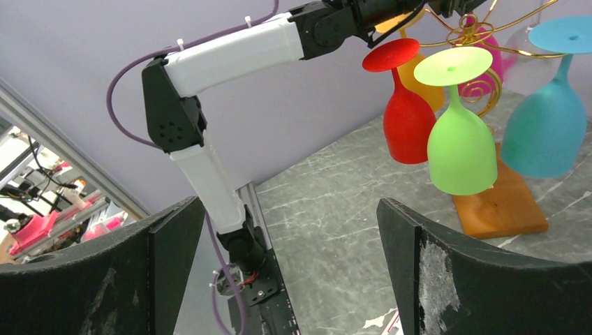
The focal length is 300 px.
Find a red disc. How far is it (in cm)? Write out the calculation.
Pixel: (395, 52)
Endpoints: (363, 68), (419, 42)
Size in the image = √((419 - 363)² + (68 - 42)²) = 62 px
Real size ≈ 7.5 cm
Depth = focal length · real size / size in the image = 300 · 7.5 / 62 = 36.3 cm
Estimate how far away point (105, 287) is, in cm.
7.5
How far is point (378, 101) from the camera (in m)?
0.900
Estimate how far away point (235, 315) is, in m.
0.604
